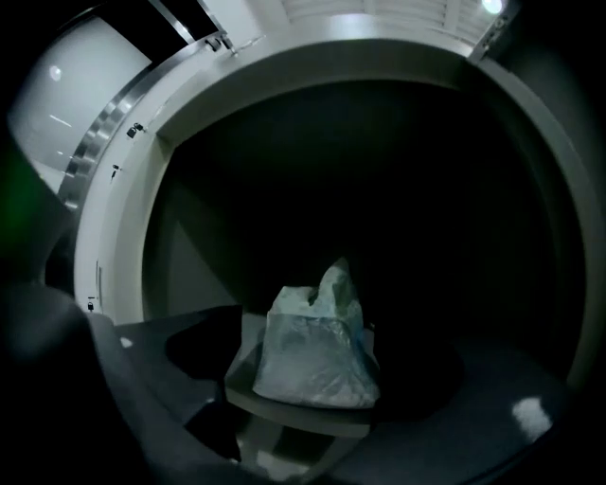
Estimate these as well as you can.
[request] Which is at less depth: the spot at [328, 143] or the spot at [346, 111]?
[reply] I'd say the spot at [346, 111].
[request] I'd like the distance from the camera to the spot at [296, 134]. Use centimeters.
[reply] About 9.8 centimeters from the camera.
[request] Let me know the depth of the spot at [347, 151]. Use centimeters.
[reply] About 10.7 centimeters from the camera.
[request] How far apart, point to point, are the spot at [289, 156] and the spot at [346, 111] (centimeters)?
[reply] Looks like 6.2 centimeters.
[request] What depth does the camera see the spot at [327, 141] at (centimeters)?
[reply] It's 10.1 centimeters away.
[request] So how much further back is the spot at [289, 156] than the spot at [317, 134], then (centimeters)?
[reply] Around 2.3 centimeters deeper.
